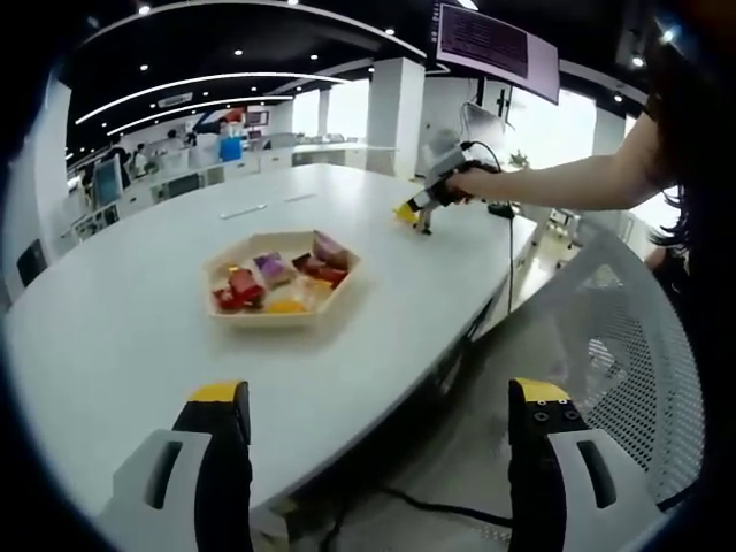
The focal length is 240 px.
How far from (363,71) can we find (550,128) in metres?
4.267

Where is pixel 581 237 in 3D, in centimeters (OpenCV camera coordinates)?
(261.3, -53.7, 227.9)

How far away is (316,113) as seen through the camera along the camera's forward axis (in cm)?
553.5

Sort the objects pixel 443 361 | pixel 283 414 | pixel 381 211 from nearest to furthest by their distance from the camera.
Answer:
pixel 283 414
pixel 443 361
pixel 381 211

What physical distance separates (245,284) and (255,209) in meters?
0.401

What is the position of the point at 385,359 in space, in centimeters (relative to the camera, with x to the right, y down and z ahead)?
(0.7, 7.6, 22.2)

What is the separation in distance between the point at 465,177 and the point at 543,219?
7.753 ft

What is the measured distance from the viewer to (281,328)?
0.243m

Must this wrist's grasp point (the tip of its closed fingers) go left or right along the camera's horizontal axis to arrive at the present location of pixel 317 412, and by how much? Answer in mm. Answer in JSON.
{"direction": "left", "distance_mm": 46}

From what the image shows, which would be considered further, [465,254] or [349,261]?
[465,254]

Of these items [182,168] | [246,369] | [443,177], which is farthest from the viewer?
[182,168]

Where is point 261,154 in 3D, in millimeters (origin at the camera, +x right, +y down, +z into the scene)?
(-1299, -1390, 2233)

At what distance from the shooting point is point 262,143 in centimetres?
330.5

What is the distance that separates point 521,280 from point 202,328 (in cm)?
224.3

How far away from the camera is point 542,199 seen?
0.297m

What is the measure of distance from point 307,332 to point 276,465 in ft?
0.459

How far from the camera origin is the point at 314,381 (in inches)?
7.67

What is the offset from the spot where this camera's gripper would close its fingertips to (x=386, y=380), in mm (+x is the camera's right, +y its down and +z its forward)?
(10, 39, 79)

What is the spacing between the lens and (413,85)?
347.3 centimetres

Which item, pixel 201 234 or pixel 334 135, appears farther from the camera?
pixel 334 135

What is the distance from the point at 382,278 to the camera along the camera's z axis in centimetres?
33.6

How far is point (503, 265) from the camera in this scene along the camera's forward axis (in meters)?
0.403

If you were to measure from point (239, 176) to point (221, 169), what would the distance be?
0.228 metres

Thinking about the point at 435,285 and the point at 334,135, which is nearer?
the point at 435,285

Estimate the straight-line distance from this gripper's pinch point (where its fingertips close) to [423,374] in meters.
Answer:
0.106

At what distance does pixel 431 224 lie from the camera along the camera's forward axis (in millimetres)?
532

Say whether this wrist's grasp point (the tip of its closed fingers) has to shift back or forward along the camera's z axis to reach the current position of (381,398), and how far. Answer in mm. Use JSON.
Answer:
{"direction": "forward", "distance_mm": 63}
